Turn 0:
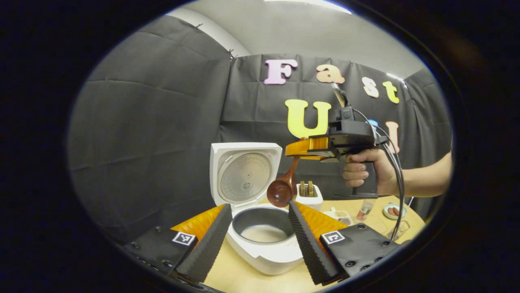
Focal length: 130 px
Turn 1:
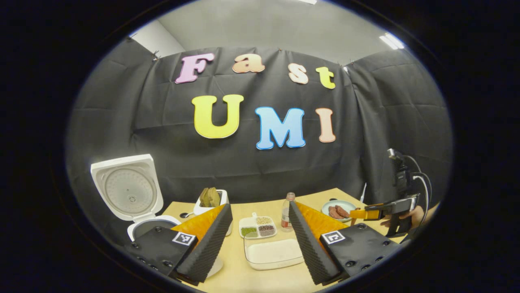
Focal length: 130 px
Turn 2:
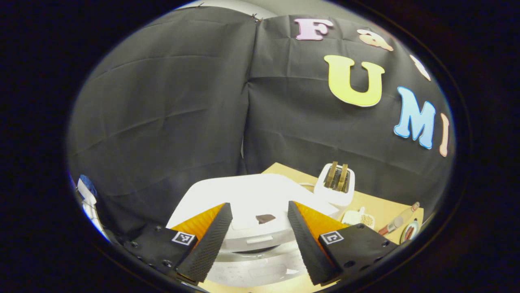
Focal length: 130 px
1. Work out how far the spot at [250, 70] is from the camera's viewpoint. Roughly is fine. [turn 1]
Approx. 84 cm
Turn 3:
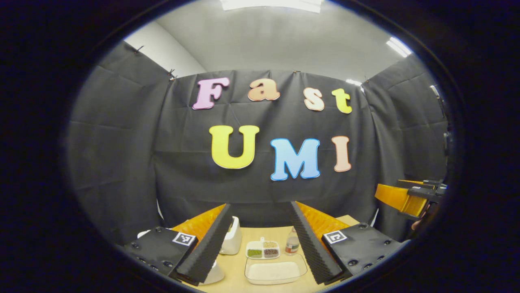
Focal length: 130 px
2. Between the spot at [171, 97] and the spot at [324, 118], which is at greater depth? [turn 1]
The spot at [324, 118]
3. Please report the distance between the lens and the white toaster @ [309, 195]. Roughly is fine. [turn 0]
Approx. 58 cm
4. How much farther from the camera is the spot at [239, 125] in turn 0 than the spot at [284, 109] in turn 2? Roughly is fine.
47 cm
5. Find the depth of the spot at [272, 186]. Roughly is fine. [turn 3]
Approx. 60 cm
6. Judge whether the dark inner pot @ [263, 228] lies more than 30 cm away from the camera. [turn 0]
Yes
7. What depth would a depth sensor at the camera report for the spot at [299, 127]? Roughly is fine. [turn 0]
Approx. 94 cm
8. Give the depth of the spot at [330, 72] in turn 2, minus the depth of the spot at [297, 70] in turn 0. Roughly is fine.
-57 cm
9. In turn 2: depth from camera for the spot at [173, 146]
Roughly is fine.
Approx. 51 cm
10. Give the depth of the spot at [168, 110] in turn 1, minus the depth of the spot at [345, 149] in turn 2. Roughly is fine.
30 cm
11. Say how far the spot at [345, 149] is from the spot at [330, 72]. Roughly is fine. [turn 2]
Approx. 35 cm
